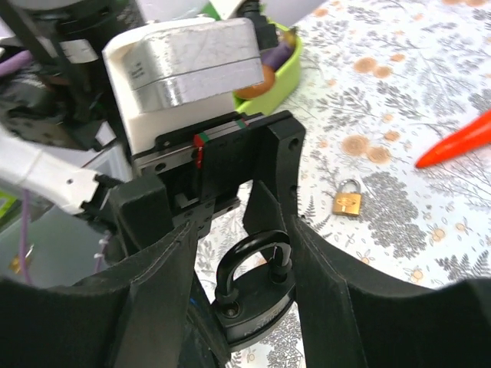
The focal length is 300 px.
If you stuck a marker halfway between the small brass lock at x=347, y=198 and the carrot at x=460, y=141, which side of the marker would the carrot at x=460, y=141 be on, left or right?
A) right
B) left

A

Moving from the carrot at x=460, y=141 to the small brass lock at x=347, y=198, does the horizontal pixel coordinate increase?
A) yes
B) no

B

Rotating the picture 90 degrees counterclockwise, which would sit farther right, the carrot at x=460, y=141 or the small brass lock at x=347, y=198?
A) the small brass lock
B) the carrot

A

